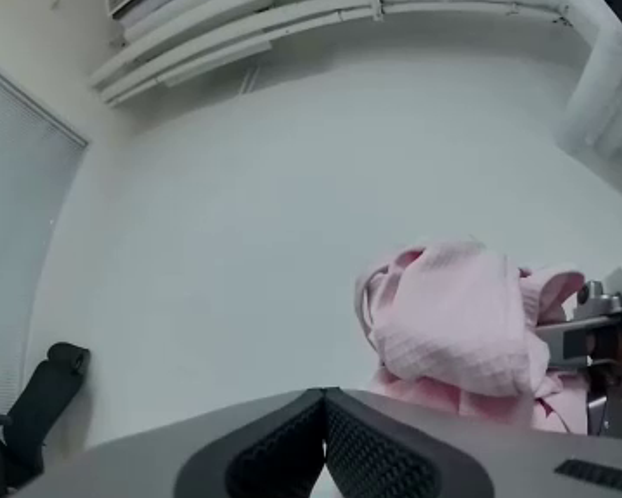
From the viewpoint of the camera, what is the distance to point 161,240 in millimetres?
1269

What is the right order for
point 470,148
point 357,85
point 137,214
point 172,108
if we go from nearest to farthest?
point 470,148 < point 357,85 < point 137,214 < point 172,108

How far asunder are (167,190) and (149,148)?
0.60 meters

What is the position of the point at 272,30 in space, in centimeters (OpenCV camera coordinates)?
(-22.4, -123.4, 123.4)

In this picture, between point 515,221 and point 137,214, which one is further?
point 137,214

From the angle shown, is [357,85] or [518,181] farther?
[357,85]

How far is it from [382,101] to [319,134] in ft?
1.10

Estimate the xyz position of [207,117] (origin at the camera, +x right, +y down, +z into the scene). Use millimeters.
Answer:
(-686, -869, 1571)

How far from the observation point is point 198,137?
150.5 centimetres

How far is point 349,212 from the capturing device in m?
0.95

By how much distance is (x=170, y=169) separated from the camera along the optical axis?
1486mm

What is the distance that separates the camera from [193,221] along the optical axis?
123.0 cm

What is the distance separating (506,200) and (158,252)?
1546 mm

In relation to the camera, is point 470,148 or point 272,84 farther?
point 272,84

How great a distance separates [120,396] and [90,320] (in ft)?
1.85

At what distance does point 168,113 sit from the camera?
181.9 cm

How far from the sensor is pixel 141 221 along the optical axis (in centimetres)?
140.5

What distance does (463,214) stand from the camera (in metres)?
0.80

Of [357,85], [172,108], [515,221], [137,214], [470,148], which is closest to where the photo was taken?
[515,221]

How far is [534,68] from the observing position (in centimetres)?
91.8

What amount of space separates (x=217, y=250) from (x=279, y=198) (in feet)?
1.15

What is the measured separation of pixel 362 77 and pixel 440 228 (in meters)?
0.94

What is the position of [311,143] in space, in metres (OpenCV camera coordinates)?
(-0.002, -0.483, 1.149)
